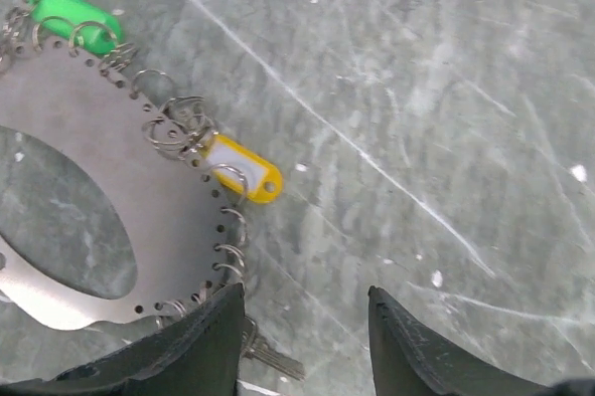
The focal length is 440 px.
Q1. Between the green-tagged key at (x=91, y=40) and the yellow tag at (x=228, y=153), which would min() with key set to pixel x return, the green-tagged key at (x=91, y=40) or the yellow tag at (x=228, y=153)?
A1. The green-tagged key.

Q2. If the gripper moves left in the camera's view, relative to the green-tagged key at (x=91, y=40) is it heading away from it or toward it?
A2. Toward it.

